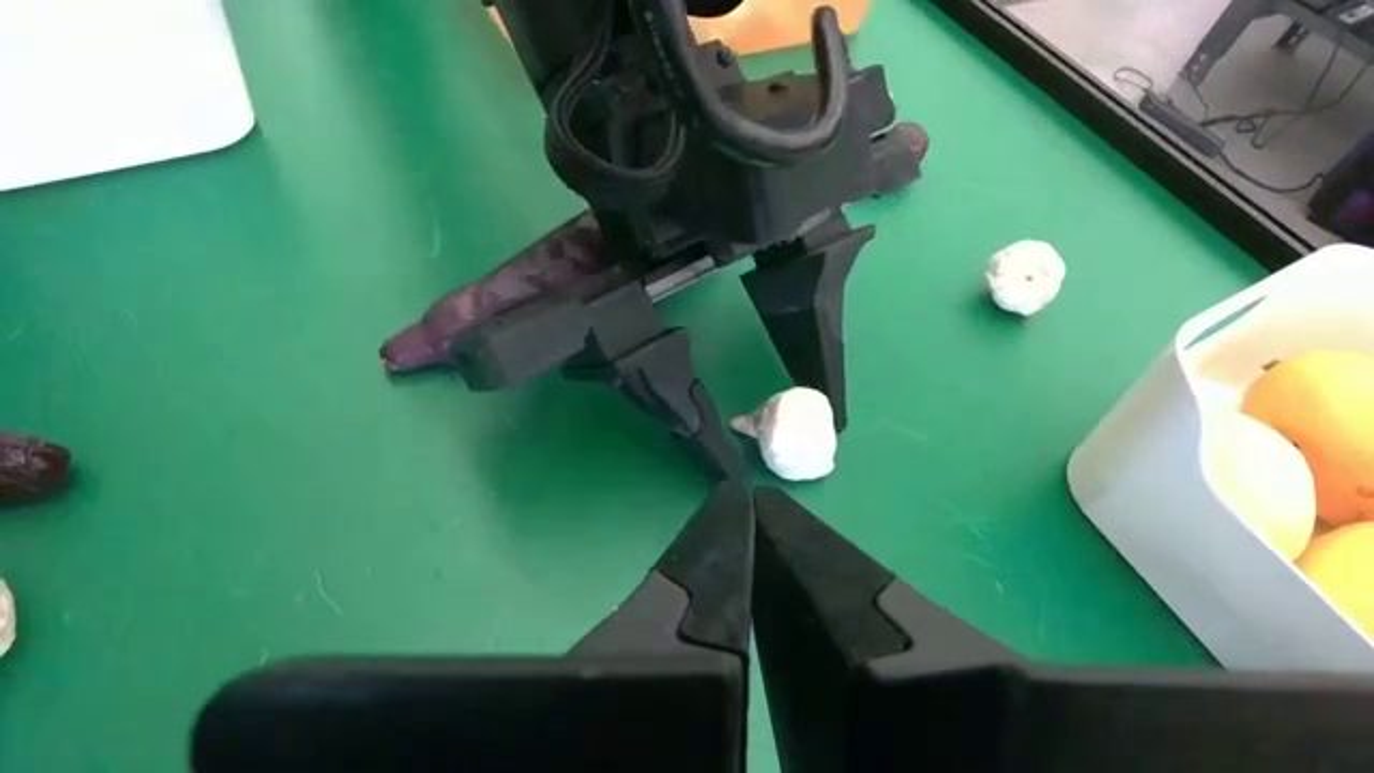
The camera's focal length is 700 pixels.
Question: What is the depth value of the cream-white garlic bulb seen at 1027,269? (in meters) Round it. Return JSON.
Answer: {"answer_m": 0.32}

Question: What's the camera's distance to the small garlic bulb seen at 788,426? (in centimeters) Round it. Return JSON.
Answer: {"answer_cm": 26}

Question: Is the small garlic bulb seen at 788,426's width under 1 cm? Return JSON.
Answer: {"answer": false}

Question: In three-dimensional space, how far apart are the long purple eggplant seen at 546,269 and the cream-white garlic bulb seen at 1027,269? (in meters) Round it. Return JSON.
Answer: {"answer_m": 0.22}

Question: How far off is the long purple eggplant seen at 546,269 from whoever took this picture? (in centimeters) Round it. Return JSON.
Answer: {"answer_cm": 27}

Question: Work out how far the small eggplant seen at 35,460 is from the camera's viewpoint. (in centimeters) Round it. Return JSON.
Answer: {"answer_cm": 22}

